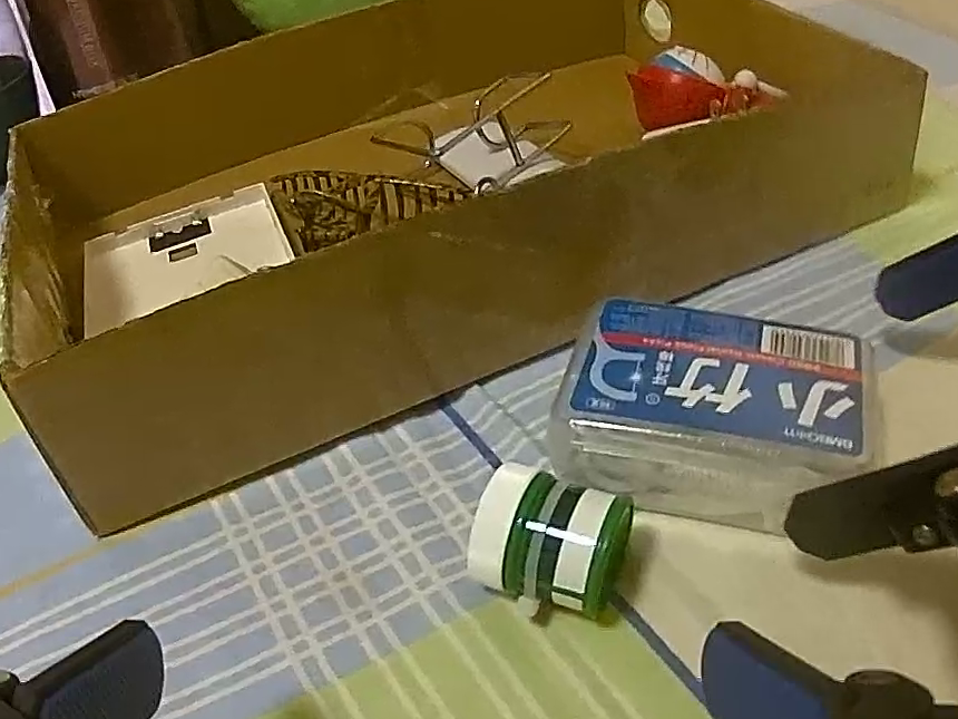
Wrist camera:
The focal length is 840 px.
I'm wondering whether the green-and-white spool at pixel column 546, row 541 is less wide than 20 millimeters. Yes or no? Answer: no
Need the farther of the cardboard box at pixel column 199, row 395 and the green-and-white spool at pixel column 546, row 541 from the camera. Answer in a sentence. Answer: Depth comparison of the cardboard box at pixel column 199, row 395 and the green-and-white spool at pixel column 546, row 541: the farther is the cardboard box.
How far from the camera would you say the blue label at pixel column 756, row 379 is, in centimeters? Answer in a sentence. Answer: The distance from the camera to the blue label at pixel column 756, row 379 is 20.4 centimeters.
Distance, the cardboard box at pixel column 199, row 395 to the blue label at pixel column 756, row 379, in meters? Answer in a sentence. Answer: distance from the cardboard box at pixel column 199, row 395 to the blue label at pixel column 756, row 379 is roughly 0.146 meters
